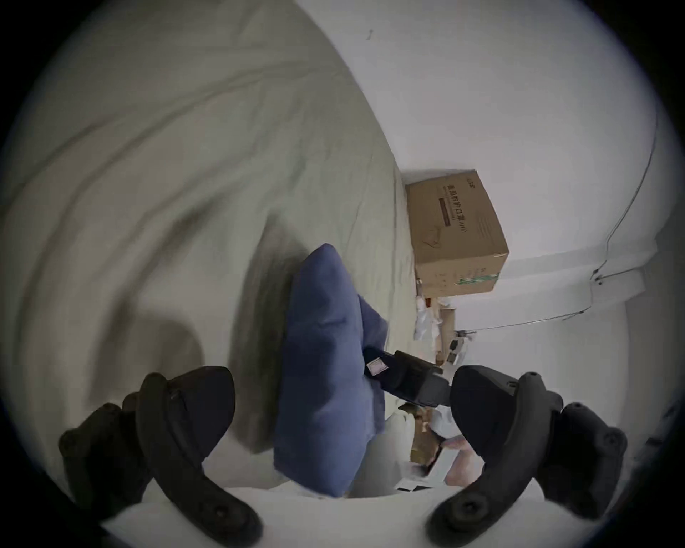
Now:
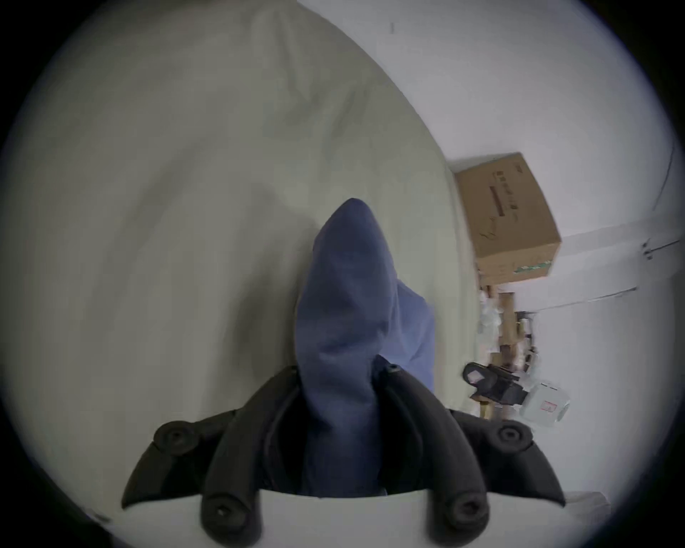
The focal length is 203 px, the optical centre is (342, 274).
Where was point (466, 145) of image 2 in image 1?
[420, 156]
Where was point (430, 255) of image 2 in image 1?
[349, 216]
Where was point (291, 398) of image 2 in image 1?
on the gripper
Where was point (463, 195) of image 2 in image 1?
[410, 204]
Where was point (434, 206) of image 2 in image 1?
[368, 183]
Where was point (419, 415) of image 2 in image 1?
on the gripper
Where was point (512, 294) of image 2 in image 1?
[453, 311]
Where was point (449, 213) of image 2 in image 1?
[388, 203]
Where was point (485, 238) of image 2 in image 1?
[428, 246]
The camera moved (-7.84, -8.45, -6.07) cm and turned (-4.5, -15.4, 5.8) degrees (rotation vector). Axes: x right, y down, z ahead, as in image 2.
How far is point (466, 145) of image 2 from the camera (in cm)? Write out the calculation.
Same point in image 1: (420, 156)
Lens distortion: too large to triangulate
Depth ≈ 84.6 cm
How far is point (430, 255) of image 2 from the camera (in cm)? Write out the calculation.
Same point in image 1: (349, 216)
Lens distortion: small
With the camera's turn undone = (349, 216) rotated by (4.5, 15.4, -5.8) degrees = (399, 192)
Shift in y = 192 - 255 = -63 px
Pixels from centre = 192 - 274 = -82 px
Depth = (focal length · move down - pixels from centre · move ahead) / shift = (203 · (-8.45) - (-82) · (-6.07)) / (-63) = (-1715.35 - 497.74) / (-63) = -2213.09 / (-63) = 35.1 cm
